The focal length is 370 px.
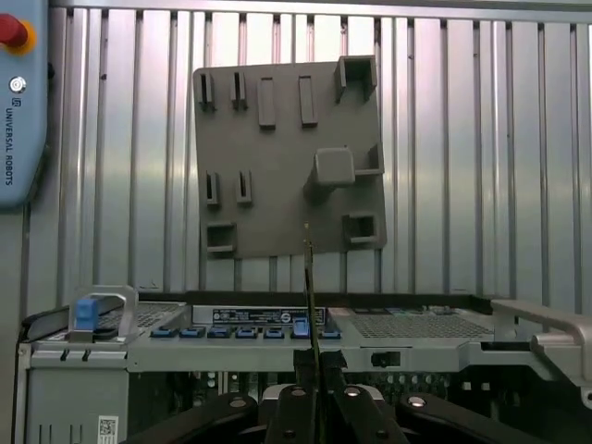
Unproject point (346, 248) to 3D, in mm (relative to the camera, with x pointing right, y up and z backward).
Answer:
(58, -23, -411)

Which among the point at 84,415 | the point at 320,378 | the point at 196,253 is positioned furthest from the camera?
the point at 196,253

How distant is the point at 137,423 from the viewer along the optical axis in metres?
0.260

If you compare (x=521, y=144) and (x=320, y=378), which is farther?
(x=521, y=144)

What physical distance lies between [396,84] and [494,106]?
120 mm

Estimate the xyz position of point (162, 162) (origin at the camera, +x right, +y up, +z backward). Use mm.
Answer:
(-150, 74, -415)

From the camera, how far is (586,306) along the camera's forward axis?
0.422 metres

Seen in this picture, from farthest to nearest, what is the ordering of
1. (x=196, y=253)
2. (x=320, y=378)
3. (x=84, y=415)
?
(x=196, y=253) → (x=84, y=415) → (x=320, y=378)

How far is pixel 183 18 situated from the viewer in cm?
42.3

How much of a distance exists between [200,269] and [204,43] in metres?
0.261

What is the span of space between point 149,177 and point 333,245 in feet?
0.727

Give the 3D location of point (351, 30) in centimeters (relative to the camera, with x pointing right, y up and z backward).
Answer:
(6.8, 23.1, -42.8)

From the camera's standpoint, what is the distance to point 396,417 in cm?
10.5

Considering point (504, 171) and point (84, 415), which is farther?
point (504, 171)

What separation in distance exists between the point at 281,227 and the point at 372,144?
13.9 centimetres

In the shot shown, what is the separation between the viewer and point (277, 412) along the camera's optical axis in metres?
0.098

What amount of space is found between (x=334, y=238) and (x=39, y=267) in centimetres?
33.1

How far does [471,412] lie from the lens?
0.323 feet

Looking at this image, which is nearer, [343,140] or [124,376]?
[124,376]

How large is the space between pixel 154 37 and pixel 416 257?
0.395 metres

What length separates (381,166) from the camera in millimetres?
379

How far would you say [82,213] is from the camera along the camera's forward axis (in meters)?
0.409

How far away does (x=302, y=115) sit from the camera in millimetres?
406
